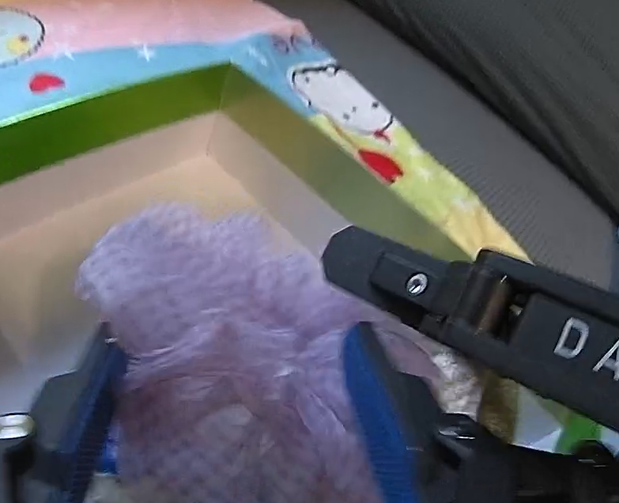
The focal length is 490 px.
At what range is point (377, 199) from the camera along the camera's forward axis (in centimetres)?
23.3

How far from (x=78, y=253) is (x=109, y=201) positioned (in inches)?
1.53

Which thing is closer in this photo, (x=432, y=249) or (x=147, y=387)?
(x=147, y=387)

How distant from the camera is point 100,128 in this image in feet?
0.700

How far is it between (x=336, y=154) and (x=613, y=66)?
0.495 meters

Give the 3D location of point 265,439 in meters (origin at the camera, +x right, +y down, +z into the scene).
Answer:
(-0.010, 0.046, 0.113)

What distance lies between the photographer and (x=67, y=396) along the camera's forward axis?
8.3 cm

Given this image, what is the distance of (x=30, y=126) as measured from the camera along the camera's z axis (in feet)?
0.588

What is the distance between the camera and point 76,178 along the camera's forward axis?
22.3cm

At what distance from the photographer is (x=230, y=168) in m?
0.293

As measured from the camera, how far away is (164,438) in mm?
111

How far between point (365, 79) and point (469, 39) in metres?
0.196

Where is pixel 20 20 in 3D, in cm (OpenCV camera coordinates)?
(-24.0, -19.4, 32.3)

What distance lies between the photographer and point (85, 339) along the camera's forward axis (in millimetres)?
199

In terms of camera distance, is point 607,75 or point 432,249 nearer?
point 432,249

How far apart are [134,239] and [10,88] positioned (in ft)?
0.739

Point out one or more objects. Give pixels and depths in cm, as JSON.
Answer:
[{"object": "green box", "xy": [53, 133], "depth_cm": 19.2}, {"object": "purple cloth", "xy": [233, 345], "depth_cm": 12.3}]

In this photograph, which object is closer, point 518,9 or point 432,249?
point 432,249
